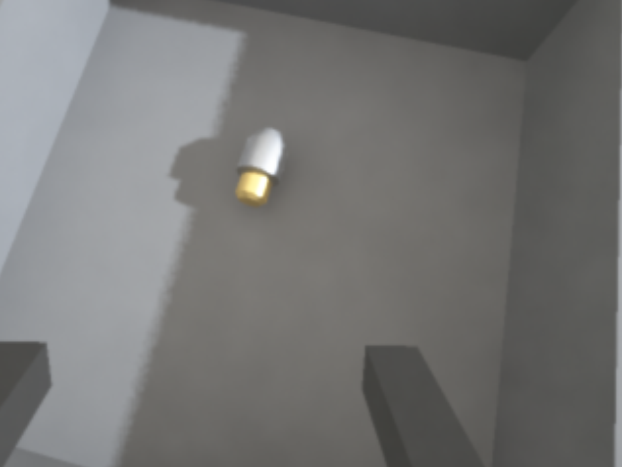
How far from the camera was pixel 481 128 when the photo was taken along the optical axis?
286 millimetres

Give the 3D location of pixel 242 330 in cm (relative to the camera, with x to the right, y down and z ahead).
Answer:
(-3.3, 4.5, 24.2)

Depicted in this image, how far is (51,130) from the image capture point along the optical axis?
25.3 centimetres

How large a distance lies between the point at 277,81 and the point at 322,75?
25 mm

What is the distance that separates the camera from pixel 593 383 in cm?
18.3

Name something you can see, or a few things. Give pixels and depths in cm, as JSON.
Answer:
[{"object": "plug", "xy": [261, 165], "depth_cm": 24.3}, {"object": "bin", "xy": [228, 309], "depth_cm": 24.4}]

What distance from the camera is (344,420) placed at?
237 mm

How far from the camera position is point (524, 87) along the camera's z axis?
295 millimetres

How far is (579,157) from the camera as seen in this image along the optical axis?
223 mm

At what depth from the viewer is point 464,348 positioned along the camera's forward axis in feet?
0.826

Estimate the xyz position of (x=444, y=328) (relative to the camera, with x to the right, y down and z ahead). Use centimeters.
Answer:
(6.0, 4.3, 25.3)

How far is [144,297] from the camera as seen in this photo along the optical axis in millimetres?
241

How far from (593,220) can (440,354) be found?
0.087 metres
